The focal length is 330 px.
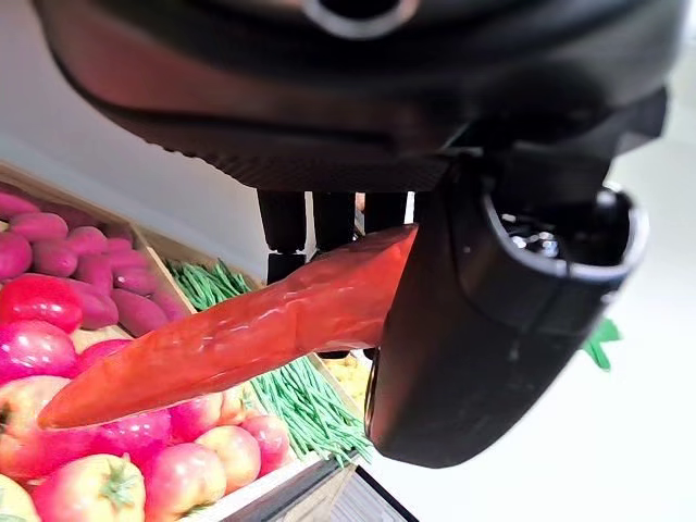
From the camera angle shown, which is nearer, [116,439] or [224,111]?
[224,111]

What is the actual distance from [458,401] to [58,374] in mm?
362

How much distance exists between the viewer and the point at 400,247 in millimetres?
99

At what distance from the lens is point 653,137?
50mm

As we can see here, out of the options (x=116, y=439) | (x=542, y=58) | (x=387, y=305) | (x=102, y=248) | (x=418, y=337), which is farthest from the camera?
(x=102, y=248)

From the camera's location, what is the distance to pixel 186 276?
0.654 m

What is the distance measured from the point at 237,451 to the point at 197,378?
30.1 cm

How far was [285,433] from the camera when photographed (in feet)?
1.414

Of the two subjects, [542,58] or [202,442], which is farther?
[202,442]

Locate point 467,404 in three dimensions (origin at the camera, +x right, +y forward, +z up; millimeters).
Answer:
(21, 68, -26)

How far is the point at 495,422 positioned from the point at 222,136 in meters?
0.076

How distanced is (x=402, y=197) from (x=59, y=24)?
9.8 centimetres

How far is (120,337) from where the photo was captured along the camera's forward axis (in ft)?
1.271

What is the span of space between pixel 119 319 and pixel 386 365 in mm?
464

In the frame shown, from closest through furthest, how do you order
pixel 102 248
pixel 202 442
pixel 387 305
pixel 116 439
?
pixel 387 305, pixel 116 439, pixel 202 442, pixel 102 248

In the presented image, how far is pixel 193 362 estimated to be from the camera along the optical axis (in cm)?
10.4

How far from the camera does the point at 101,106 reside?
5.0 centimetres

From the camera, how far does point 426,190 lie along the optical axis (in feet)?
0.295

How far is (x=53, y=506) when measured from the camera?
213mm

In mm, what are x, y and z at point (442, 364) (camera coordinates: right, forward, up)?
(15, 64, -17)

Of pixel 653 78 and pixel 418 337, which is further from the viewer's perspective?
pixel 418 337

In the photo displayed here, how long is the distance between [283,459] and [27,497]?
257 millimetres

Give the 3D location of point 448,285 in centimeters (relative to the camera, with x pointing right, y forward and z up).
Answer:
(1.5, 5.6, -0.2)
